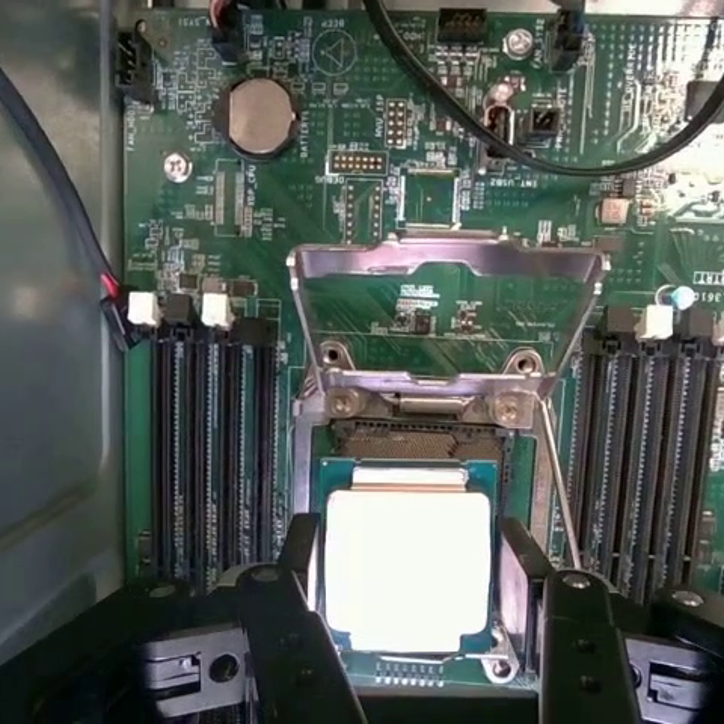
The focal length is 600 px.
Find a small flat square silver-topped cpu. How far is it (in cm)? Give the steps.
Location: (408, 567)
Endpoints: (408, 492), (408, 652)
Size in pixels = 652 - 492 = 160 px
Real size ≈ 3.8 cm
Depth = focal length × real size / size in pixels = 600 × 3.8 / 160 = 14.2 cm
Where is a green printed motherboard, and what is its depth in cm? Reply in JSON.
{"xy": [379, 138], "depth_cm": 16.8}
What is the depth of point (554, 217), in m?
0.17
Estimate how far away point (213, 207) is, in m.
0.17
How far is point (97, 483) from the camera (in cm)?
17.3
